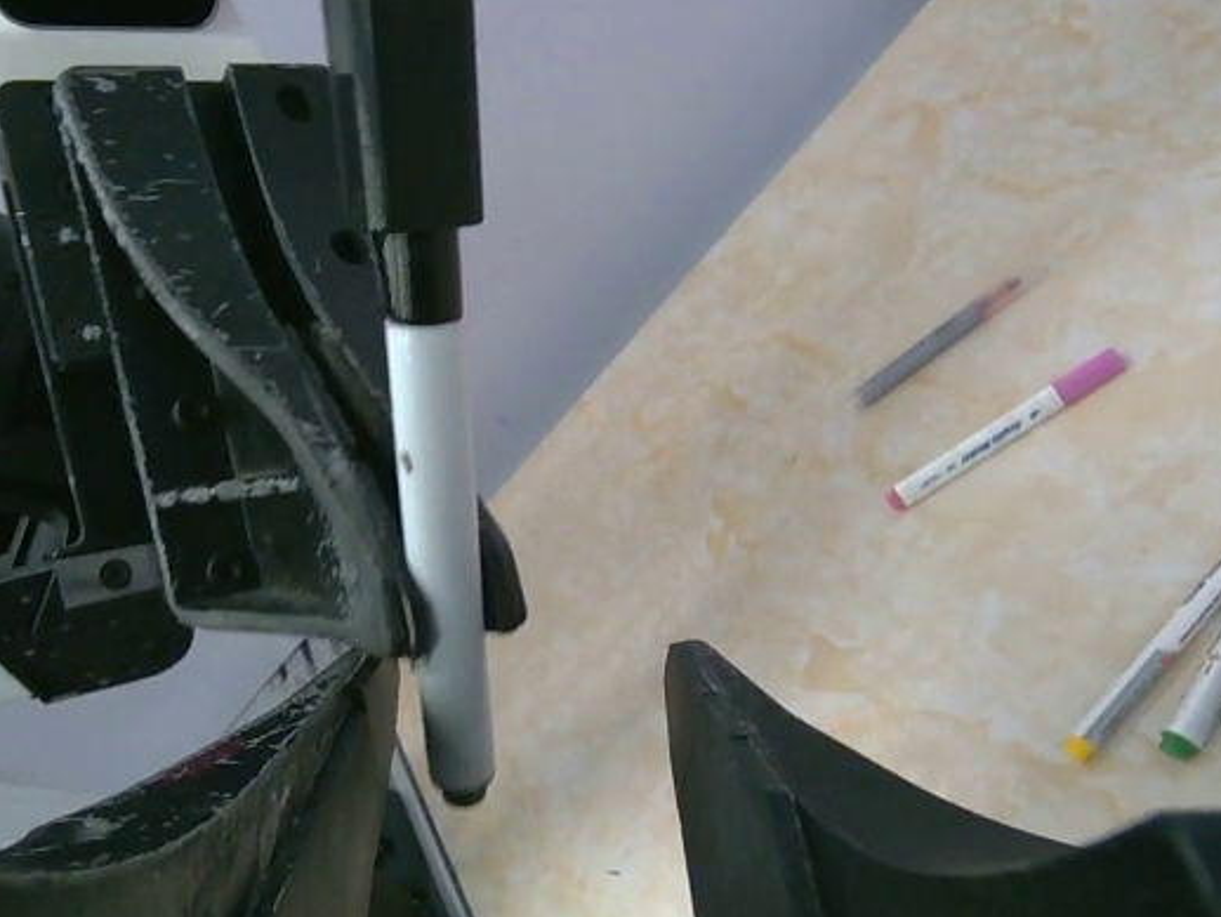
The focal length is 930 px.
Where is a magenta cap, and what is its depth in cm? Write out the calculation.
Location: (1073, 385)
Endpoints: (1059, 395), (1120, 356)
Apparent size = √((1120 - 1059)² + (395 - 356)²) = 72 px
Actual size ≈ 3.2 cm
Depth = focal length × actual size / apparent size = 930 × 3.2 / 72 = 41.3 cm
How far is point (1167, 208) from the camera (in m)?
0.456
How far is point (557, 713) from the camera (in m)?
0.562
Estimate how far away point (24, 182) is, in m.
0.159
